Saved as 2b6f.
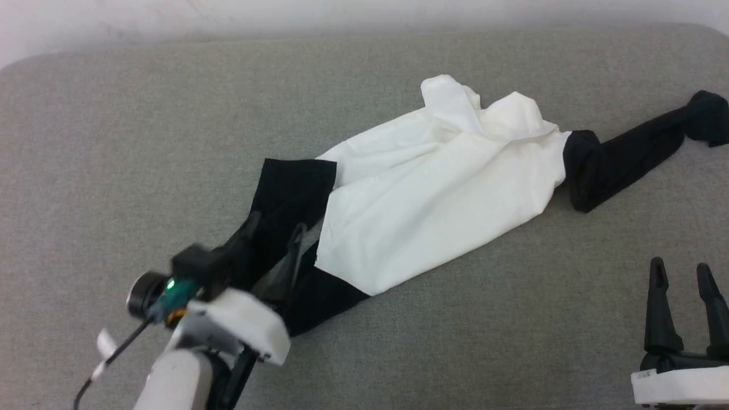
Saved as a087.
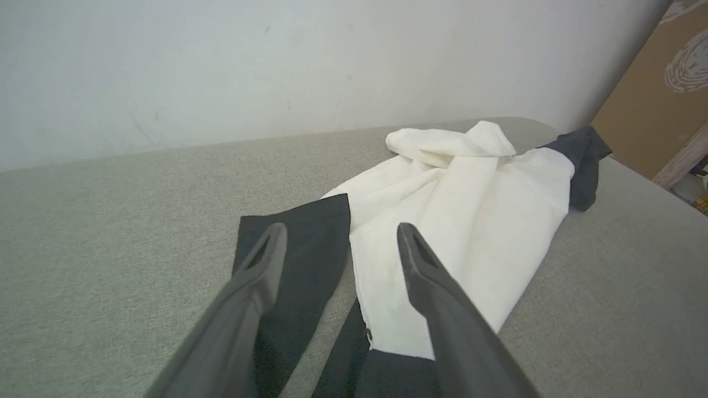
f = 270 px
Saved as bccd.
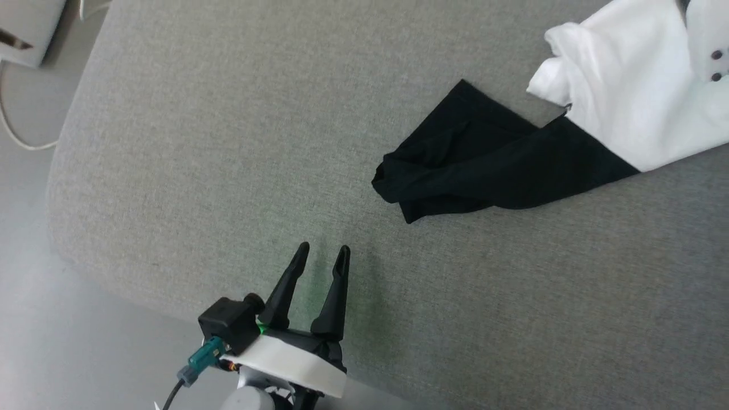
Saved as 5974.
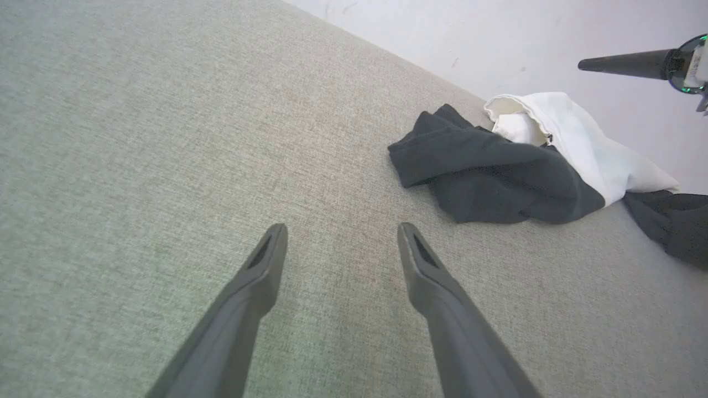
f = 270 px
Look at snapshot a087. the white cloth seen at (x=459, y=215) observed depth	248 mm.
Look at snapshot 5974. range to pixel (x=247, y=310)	70 mm.
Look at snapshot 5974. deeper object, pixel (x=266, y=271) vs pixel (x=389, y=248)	Pixel (x=389, y=248).
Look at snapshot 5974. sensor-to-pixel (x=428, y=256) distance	88 mm.
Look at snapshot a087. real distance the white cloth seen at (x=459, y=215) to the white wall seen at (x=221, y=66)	435 mm.
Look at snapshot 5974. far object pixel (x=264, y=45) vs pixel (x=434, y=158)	Pixel (x=264, y=45).
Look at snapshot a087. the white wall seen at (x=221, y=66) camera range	444 mm.
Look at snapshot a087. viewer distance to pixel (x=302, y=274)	212 mm.
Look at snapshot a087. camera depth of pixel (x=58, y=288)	187 mm.
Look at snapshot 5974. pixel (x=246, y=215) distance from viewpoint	132 mm.
